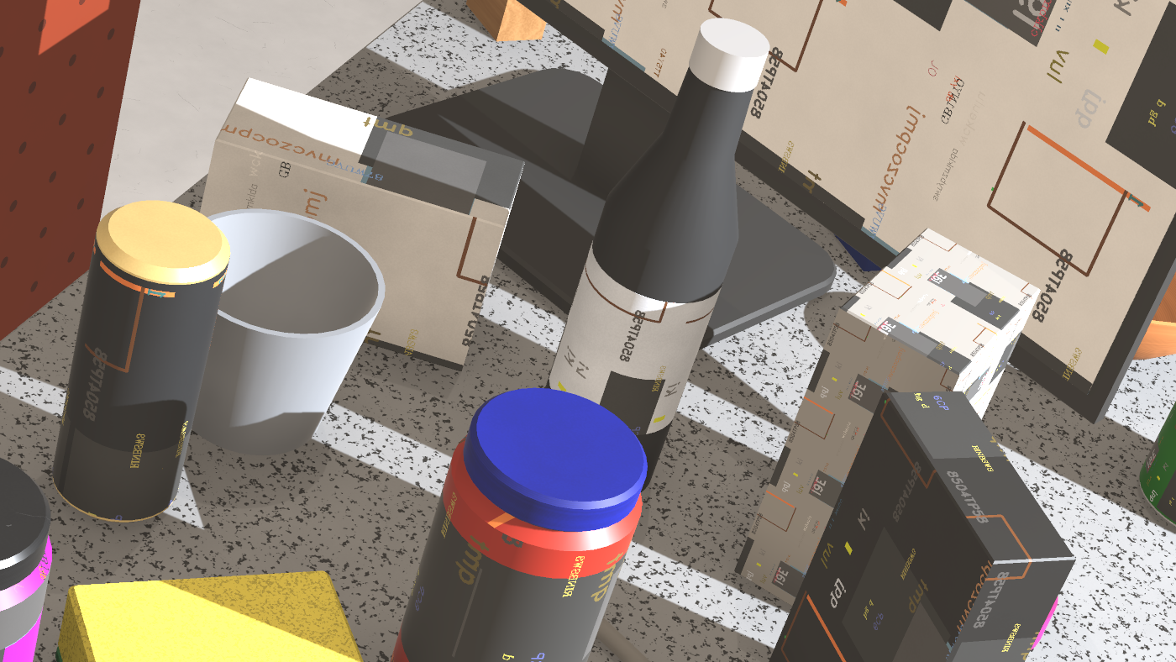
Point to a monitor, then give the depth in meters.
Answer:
(878, 154), 1.206 meters

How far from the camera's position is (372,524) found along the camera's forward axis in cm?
110.3

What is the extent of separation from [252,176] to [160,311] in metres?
0.180

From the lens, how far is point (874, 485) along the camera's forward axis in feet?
3.288

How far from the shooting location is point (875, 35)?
3.893 feet

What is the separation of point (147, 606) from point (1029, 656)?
411 millimetres

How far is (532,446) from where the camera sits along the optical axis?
94.0 centimetres

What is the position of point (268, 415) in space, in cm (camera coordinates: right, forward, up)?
(-13.8, 110.0, -3.7)

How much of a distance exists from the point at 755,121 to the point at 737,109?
198 mm

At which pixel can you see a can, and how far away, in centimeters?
(139,359), 100.6 centimeters

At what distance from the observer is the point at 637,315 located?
3.596ft

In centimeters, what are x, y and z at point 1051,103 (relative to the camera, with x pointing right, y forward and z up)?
(20.6, 113.1, 10.1)

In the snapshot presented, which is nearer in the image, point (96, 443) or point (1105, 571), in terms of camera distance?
point (96, 443)

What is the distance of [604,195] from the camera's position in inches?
52.95

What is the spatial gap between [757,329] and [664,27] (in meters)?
0.161

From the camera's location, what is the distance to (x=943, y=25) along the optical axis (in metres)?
1.159

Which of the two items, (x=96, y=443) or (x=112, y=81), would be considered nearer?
(x=96, y=443)

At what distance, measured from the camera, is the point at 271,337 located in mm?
1064

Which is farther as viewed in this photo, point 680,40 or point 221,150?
point 680,40
